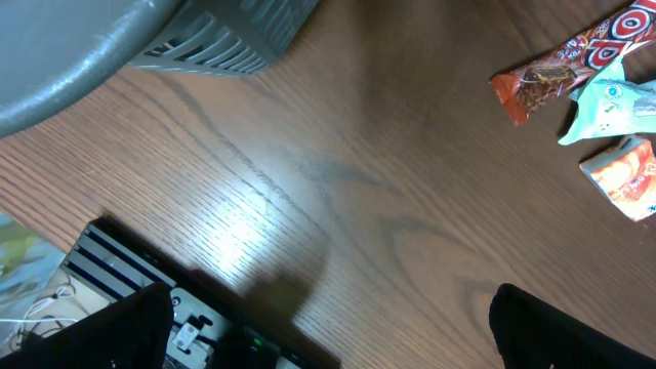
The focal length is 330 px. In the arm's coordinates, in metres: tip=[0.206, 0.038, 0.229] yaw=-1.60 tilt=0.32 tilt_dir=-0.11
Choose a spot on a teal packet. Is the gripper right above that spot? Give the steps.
Teal packet: pixel (616, 113)
Going straight down, the gripper lands at: (323, 184)
Gap right in the image ≈ 0.251 m
Gap up in the image ≈ 0.070 m
Image right, in the arm's axes = (cos(yaw), sin(yaw)) = (cos(-1.60), sin(-1.60)) = (-0.029, -1.000)
Image up, in the arm's axes = (-sin(yaw), cos(yaw)) = (1.000, -0.029)
Move = gap right × image right + gap up × image up = 0.251 × (-0.029, -1.000) + 0.070 × (1.000, -0.029) = (0.063, -0.253) m
New position = tip + move = (0.206, 0.038) + (0.063, -0.253) = (0.269, -0.215) m
Distance to move = √(0.063² + (-0.253)²) = 0.261 m
Lined up (within 0.02 m)? 0.261 ≥ 0.02, so no
